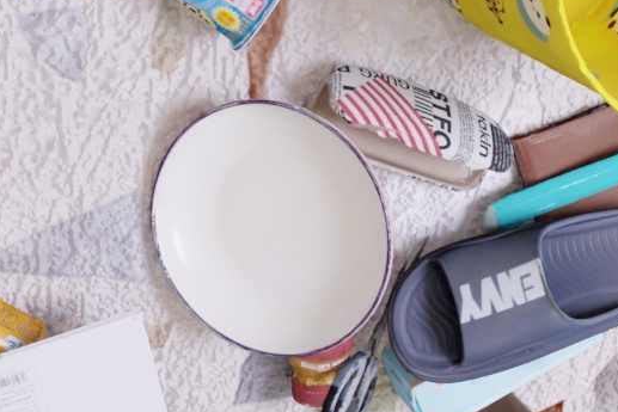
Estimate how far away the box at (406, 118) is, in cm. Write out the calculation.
Opposite edges: (314, 94), (512, 165)
True size ~ 16.5 cm
Apparent size = sqrt((512 - 314)**2 + (165 - 94)**2) = 210 px
Focal length ~ 1100 px
Depth = focal length * true size / apparent size = 1100 * 16.5 / 210 = 86.4 cm
